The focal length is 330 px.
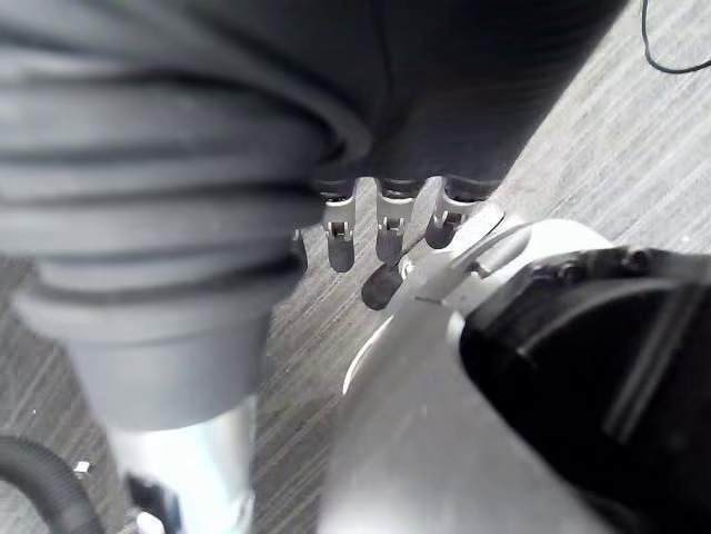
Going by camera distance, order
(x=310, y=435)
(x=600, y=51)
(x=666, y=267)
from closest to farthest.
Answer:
(x=666, y=267) < (x=600, y=51) < (x=310, y=435)

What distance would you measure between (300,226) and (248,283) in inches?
0.61

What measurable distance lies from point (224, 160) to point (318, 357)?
582 millimetres

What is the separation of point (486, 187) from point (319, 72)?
10.7 cm

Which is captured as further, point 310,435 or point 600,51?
point 310,435

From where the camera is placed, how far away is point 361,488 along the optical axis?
3.45 inches

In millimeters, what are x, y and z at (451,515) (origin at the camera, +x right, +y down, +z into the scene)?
(22, 48, 69)

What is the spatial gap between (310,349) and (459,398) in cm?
53.3

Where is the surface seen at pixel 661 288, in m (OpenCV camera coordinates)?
(0.087, 0.002, 0.092)

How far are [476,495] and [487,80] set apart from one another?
0.088m

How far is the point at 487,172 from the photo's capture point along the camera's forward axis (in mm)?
121

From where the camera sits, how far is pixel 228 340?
2.45 inches

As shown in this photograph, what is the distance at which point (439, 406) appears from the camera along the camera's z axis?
9.7 cm

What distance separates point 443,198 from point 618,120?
480mm

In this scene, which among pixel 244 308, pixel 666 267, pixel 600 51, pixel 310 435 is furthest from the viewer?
pixel 310 435

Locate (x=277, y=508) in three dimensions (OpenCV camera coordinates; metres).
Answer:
(-0.143, 0.468, 0.692)

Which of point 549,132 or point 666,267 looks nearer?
point 666,267

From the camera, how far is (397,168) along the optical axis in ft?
0.378

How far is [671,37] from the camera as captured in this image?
1.438ft

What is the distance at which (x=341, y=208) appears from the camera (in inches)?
6.73

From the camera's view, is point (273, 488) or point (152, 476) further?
point (273, 488)

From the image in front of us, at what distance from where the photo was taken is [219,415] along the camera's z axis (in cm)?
7.3

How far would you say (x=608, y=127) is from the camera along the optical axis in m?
0.472
